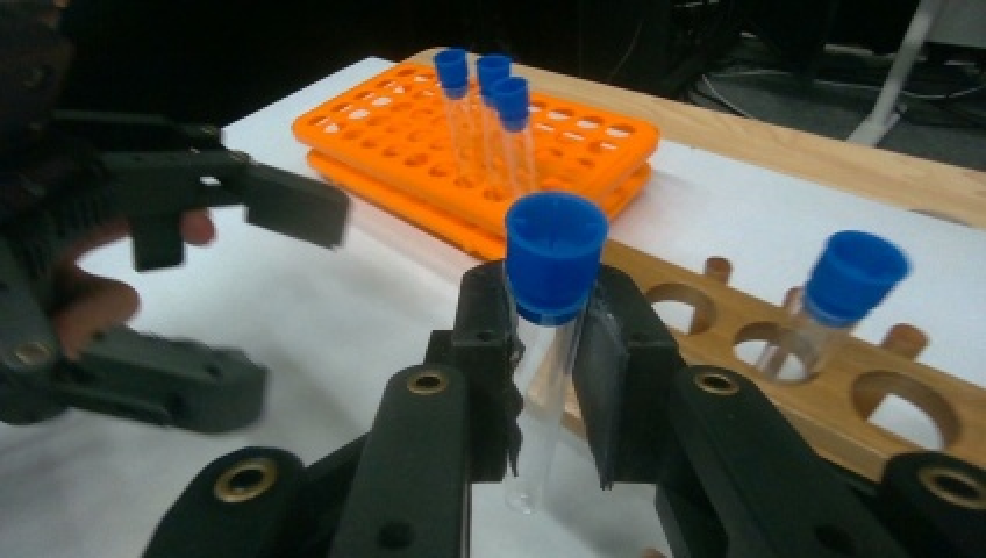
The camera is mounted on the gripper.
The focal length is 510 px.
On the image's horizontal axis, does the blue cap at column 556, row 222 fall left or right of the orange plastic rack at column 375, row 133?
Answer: right
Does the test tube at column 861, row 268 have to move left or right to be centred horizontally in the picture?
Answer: left
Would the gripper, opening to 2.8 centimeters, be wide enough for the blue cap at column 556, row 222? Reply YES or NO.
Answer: YES
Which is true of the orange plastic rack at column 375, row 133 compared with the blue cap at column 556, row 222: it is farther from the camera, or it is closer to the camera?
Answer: farther
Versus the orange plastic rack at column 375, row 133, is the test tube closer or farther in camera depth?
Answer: closer
